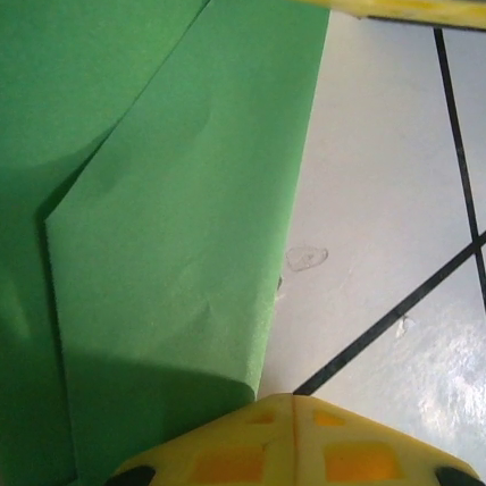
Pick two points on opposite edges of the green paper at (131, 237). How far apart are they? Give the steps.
True size ≈ 4.3 cm
Edges: (47, 222), (280, 266)
Size in pixels = √((280 − 47)² + (266 − 222)²) = 237 px
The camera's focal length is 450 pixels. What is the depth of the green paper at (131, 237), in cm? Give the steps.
Distance = focal length × true size ÷ size in pixels = 450 × 4.3 ÷ 237 = 8.2 cm
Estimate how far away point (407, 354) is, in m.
0.121
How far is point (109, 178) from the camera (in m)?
0.069
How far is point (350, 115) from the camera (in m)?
0.100
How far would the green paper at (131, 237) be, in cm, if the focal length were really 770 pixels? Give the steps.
Distance = focal length × true size ÷ size in pixels = 770 × 4.3 ÷ 237 = 14.0 cm
